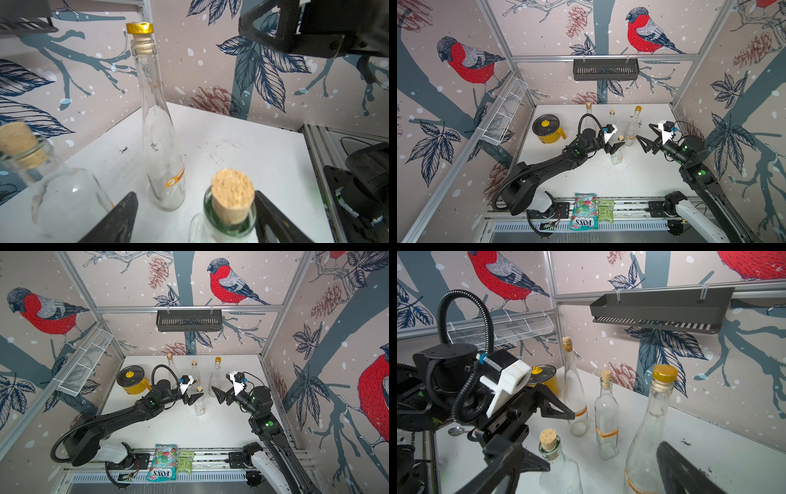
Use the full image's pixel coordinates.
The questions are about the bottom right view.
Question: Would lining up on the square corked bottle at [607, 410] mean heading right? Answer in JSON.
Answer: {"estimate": true}

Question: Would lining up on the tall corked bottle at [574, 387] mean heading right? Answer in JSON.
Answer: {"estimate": false}

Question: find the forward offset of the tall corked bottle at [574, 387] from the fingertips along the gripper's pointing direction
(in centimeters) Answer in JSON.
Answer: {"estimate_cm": 28.2}

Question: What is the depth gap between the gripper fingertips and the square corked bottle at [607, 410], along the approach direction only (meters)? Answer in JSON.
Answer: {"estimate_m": 0.194}

